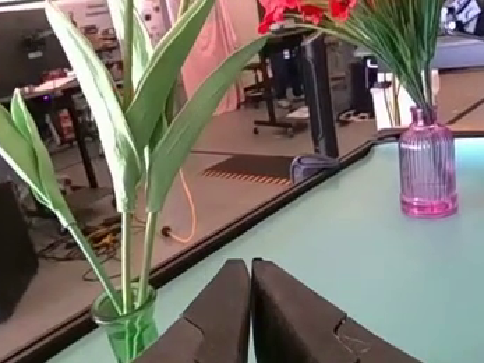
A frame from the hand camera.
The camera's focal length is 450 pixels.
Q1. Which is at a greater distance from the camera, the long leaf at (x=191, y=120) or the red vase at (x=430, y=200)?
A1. The red vase is more distant.

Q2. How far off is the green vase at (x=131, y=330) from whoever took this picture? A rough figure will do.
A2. The camera is 9 inches from the green vase at (x=131, y=330).

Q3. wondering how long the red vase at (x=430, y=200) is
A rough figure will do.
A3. around 5 inches

